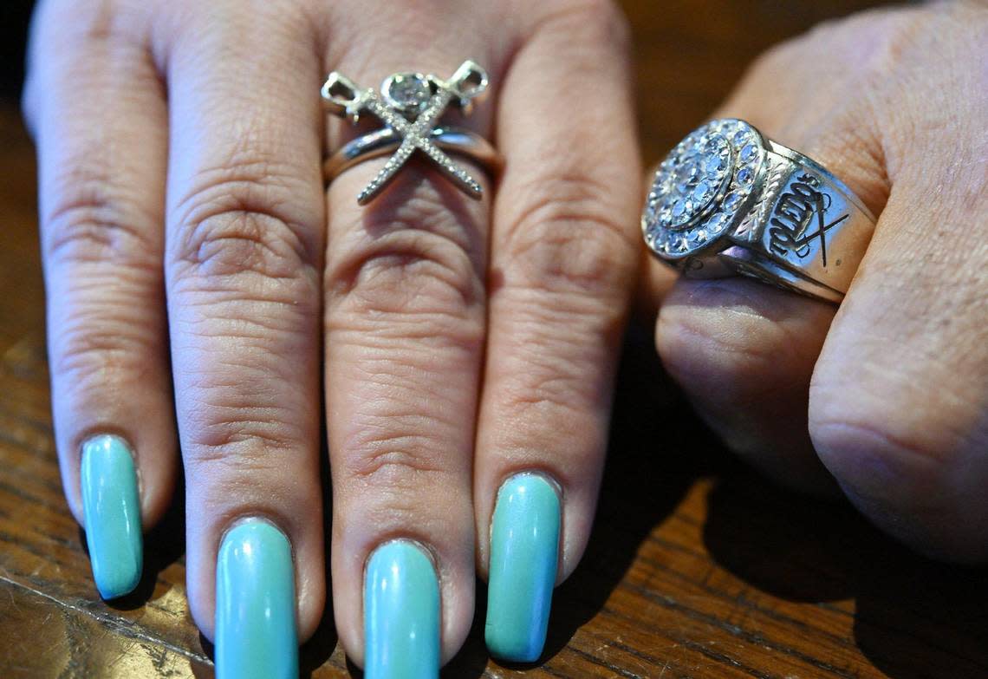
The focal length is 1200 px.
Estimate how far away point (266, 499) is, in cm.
13.3
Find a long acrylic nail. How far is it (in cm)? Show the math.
Position in the image: (522, 568)
Opposite edges: (514, 662), (529, 473)
Size in the image = sqrt((529 - 514)^2 + (662 - 473)^2) = 190 px
Actual size: about 2.1 cm
Distance = focal length * actual size / size in the image = 1200 * 2.1 / 190 = 13.3 cm
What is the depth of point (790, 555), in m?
0.14
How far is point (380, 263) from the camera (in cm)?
14.7
